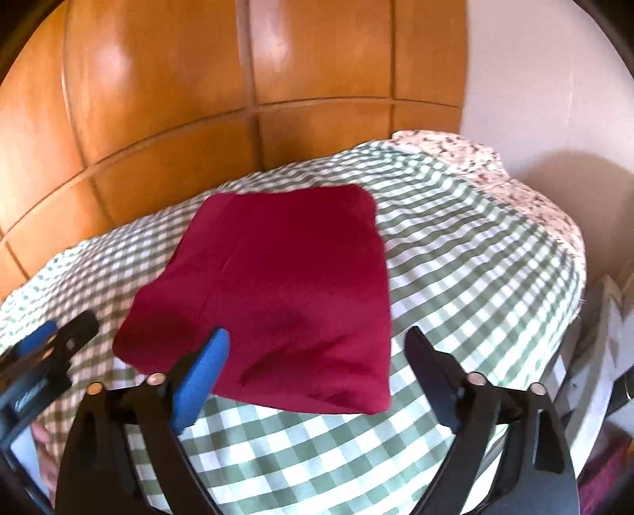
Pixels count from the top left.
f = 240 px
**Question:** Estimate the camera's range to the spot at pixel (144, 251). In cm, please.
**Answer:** 31.2 cm from the camera.

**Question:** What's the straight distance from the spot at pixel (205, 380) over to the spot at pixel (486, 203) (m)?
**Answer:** It comes to 0.501 m.

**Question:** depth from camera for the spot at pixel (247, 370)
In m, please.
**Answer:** It's about 0.147 m away.

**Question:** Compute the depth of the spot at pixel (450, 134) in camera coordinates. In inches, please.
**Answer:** Maybe 23.0 in.

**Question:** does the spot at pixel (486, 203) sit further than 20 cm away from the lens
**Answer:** Yes

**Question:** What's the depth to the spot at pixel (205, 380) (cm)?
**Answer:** Roughly 8.4 cm.

